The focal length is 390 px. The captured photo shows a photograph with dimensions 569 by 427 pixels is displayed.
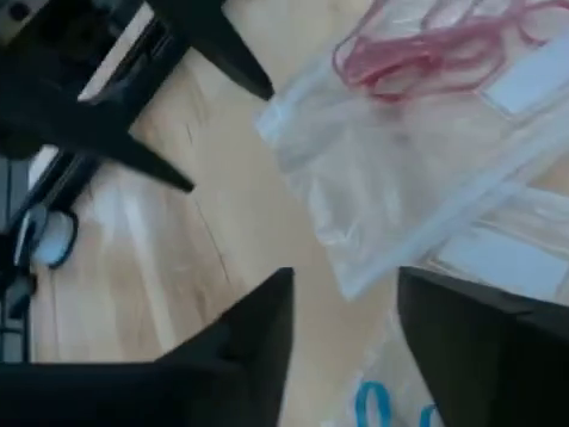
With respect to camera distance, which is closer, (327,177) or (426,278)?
(426,278)

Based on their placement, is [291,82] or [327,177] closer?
[327,177]

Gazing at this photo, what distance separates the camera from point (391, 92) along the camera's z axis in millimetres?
220

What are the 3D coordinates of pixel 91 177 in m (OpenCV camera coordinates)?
(-0.218, -0.041, 0.451)

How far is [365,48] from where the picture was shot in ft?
0.797

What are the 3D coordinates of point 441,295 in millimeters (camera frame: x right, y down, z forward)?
(34, 18, 81)

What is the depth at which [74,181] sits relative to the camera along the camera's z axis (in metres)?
0.451

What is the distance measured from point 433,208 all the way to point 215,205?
0.538 feet

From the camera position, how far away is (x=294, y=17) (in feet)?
0.987

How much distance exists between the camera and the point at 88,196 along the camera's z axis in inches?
17.35

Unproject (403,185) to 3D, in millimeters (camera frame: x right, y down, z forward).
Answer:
(62, -15, 197)

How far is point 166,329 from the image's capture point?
284mm

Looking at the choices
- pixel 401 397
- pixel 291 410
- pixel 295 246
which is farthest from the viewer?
pixel 295 246

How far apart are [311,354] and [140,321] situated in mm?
165

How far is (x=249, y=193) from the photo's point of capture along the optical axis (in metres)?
0.271

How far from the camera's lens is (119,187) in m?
0.399

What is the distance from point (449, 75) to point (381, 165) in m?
0.058

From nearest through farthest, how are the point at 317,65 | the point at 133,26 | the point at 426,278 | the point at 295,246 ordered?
the point at 426,278
the point at 295,246
the point at 317,65
the point at 133,26

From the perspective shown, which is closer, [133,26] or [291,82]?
[291,82]

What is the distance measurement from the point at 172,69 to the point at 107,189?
0.141 meters

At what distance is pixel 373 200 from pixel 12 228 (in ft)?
1.539

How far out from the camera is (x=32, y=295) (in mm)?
452

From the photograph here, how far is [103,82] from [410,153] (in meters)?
0.459
